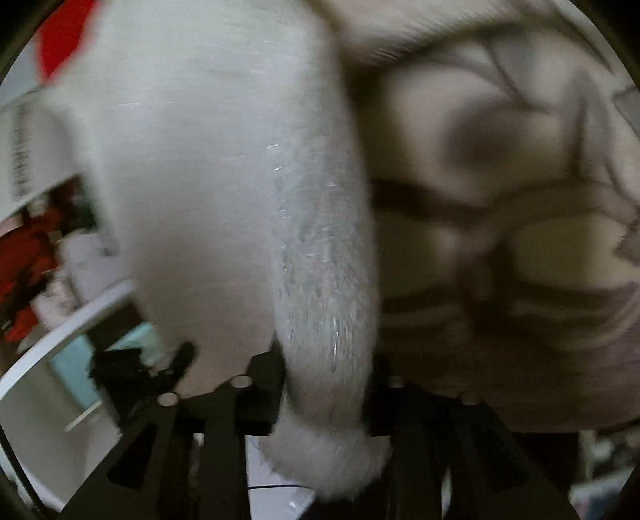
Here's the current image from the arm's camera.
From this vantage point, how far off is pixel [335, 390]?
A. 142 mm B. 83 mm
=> B. 83 mm
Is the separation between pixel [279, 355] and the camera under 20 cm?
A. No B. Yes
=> B. Yes
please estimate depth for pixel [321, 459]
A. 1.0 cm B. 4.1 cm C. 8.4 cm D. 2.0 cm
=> C. 8.4 cm
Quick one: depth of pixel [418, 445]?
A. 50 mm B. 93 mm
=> A. 50 mm
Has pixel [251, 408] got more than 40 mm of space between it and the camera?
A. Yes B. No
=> A. Yes
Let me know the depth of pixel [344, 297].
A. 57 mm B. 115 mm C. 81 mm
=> C. 81 mm
